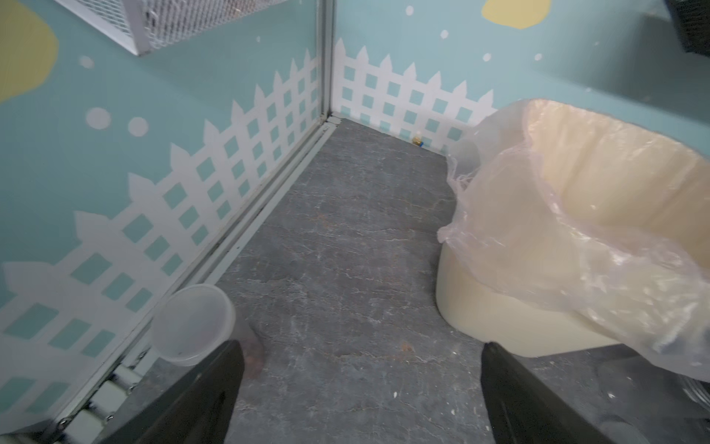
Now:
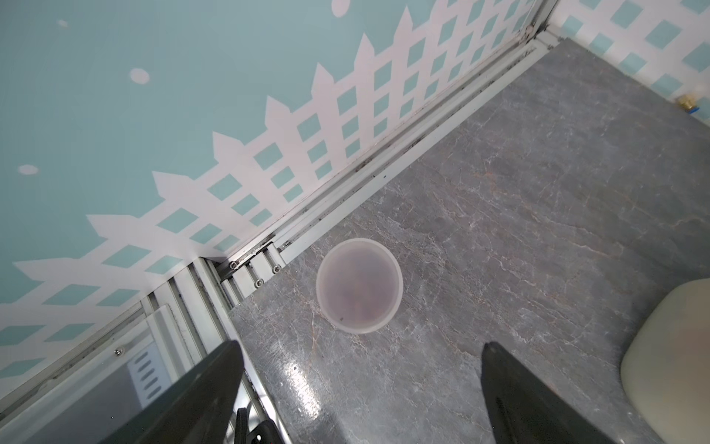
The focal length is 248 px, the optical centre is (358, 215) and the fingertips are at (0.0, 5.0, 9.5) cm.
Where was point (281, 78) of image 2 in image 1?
[87, 193]
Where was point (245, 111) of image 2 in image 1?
[46, 232]
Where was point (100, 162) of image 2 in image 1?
out of view
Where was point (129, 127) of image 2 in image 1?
out of view
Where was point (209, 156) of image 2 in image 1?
[3, 291]
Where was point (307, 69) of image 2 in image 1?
[117, 179]
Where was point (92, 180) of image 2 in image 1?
out of view
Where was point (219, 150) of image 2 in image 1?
[17, 280]
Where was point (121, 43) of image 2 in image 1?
out of view
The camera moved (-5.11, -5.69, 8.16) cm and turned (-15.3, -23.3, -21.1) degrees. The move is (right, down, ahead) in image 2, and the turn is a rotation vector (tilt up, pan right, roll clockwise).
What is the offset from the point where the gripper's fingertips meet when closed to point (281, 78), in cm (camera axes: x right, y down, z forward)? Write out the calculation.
Match in image 1: (87, 193)
Lens distortion: small
Corrected for the turn = (87, 193) rotated by (15.3, 23.3, 21.1) degrees = (261, 74)
Disparity in x = 261 - 281 = -20 px
Pixels from centre = 261 - 358 = -97 px
Depth = (focal length * move right - pixels from centre * move ahead) / disparity = (248 * (-5.11) - (-97) * 8.16) / (-20) = (-1267.28 - (-791.52)) / (-20) = -475.76 / (-20) = 23.8 cm
Right of the camera ~ -7.5 cm
Down from the camera ~ -12.2 cm
Offset = (right, down, depth) - fingertips = (-7.5, -12.2, 23.8) - (0.0, 5.0, 9.5) = (-7.5, -17.2, 14.3) cm
Would closing now pinch that exact spot? no
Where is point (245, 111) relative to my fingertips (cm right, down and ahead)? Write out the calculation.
Match in image 1: (46, 232)
Lens distortion: small, but non-square pixels can throw off triangulation
Depth ~ 23.7 cm
Right of the camera ~ -10.8 cm
Down from the camera ~ -9.3 cm
Offset = (right, down, depth) - fingertips = (-10.8, -9.3, 23.7) - (0.0, 5.0, 9.5) = (-10.8, -14.3, 14.2) cm
Would closing now pinch that exact spot? no
